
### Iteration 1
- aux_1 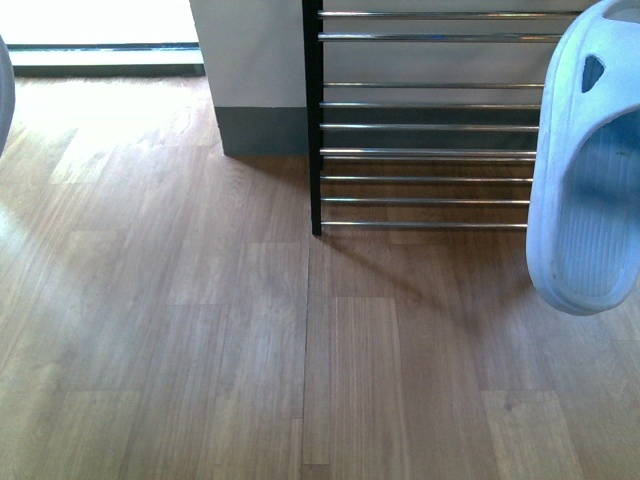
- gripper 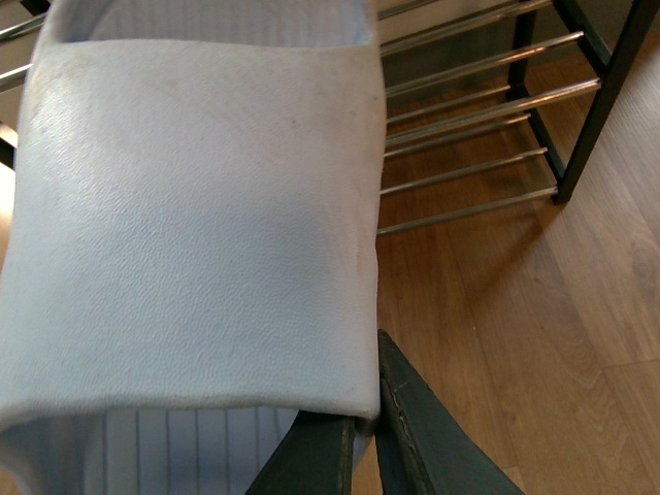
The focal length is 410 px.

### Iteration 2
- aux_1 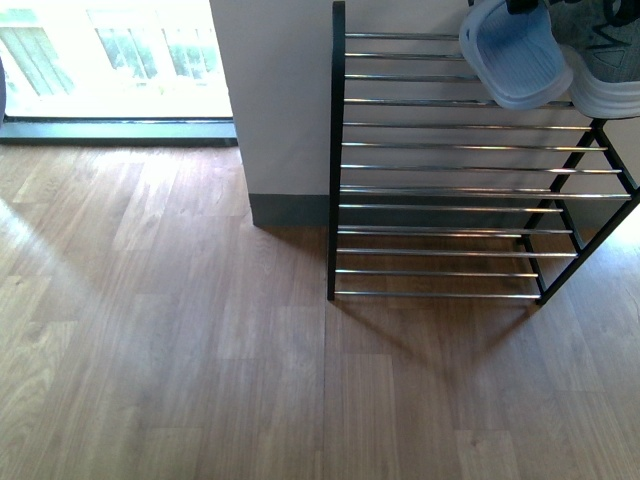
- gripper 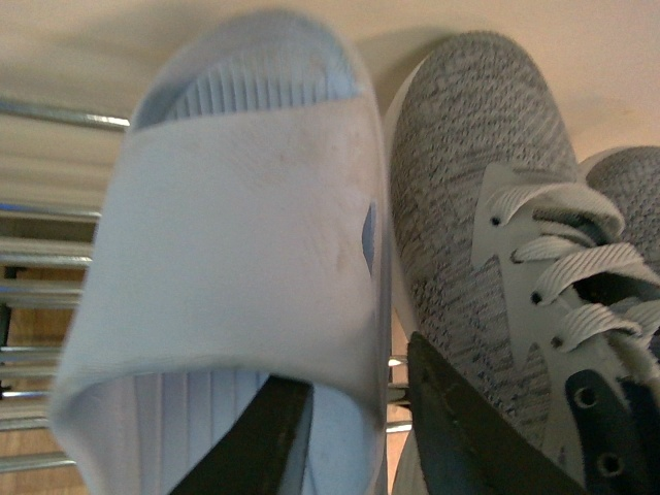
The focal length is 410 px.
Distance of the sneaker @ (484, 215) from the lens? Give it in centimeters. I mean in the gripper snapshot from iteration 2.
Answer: 13.4
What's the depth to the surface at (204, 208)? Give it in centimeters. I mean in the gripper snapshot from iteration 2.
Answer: 9.3
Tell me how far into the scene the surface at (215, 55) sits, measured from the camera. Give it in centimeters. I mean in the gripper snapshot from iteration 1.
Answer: 8.5
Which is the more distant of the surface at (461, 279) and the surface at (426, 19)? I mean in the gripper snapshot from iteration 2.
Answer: surface at (426, 19)
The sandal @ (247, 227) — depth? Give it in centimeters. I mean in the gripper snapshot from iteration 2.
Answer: 9.0
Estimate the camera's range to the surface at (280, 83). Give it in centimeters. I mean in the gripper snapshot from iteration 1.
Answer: 8.4
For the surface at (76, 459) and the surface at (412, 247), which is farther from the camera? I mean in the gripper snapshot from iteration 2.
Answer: surface at (412, 247)
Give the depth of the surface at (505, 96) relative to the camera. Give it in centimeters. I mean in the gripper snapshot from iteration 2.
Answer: 15.5
